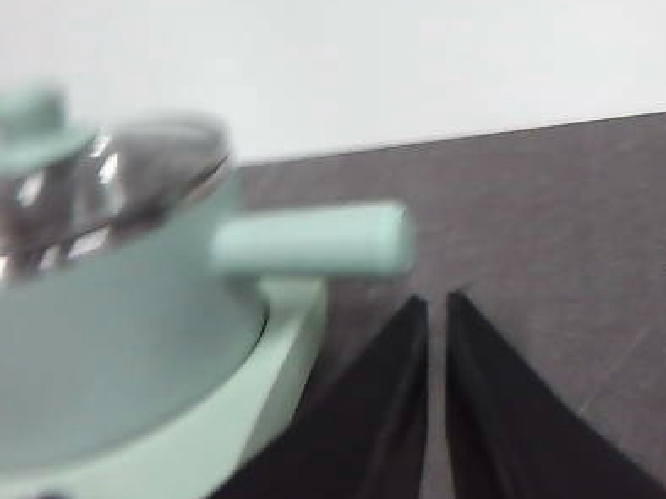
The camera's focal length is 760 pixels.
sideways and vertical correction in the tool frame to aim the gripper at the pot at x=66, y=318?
0.138 m to the left and 0.095 m down
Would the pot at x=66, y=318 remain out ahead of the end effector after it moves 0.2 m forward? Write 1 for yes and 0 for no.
0
